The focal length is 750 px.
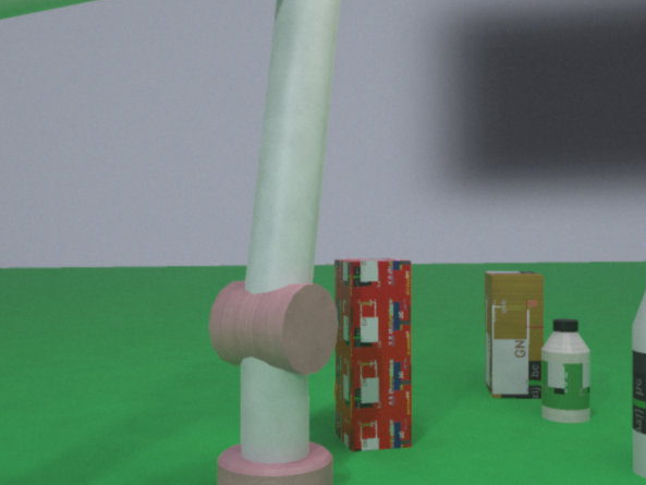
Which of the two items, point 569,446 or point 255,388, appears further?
point 569,446

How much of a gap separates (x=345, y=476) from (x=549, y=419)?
0.323 m

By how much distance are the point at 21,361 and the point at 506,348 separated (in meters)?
0.864

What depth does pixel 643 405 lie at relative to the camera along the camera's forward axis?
69.3cm

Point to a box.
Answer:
[374,353]

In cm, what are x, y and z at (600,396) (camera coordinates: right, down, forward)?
(38.3, 21.2, 103.7)

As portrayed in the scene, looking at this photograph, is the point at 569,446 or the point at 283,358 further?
the point at 569,446

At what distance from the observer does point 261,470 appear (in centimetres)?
61.5

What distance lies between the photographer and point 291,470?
2.024 ft

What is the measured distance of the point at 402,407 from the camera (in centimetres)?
79.5

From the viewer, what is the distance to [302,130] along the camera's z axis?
2.143ft

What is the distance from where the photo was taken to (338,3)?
68.9cm

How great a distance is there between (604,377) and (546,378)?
0.308 meters

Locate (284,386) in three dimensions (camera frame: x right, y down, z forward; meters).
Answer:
(-0.032, 0.120, 0.633)

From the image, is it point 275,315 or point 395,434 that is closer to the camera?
point 275,315

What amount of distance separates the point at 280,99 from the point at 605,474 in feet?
1.499

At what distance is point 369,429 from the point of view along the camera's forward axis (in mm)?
787

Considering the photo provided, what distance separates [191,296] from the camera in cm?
271.5
